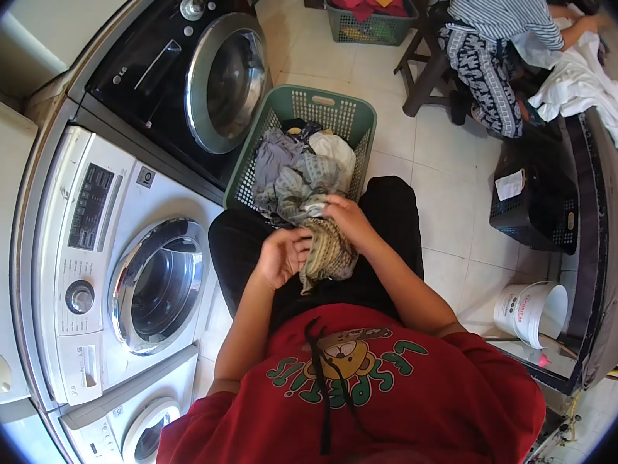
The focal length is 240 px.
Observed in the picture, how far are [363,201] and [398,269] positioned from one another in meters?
0.377

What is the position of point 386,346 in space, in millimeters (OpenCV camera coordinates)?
(84, 125, 228)

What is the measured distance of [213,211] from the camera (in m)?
0.725

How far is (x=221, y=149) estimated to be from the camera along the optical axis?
0.708 meters

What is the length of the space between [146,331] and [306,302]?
0.485 m

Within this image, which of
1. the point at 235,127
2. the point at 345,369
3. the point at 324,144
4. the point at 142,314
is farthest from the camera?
the point at 324,144

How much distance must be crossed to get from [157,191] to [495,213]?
1398 millimetres

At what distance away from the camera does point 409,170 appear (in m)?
1.036

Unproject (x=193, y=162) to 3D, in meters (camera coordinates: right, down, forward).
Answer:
(-0.357, -0.213, 0.653)

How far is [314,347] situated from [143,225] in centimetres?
45.1

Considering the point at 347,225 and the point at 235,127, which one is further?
the point at 235,127

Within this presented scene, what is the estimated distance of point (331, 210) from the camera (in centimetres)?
39.1

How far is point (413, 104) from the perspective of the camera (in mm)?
1052

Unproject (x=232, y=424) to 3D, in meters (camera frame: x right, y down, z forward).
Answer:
(-0.071, 0.182, 0.161)

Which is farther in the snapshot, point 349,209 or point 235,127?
point 235,127

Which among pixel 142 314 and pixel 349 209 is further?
pixel 142 314

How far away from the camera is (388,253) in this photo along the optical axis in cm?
35.8

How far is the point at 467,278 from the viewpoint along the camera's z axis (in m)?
0.996

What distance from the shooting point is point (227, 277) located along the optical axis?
53.6cm

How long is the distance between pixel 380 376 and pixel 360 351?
43 mm

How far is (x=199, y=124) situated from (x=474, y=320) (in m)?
1.440

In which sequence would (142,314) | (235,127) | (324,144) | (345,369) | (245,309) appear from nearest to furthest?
(345,369) < (245,309) < (142,314) < (235,127) < (324,144)

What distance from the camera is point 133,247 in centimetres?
41.5
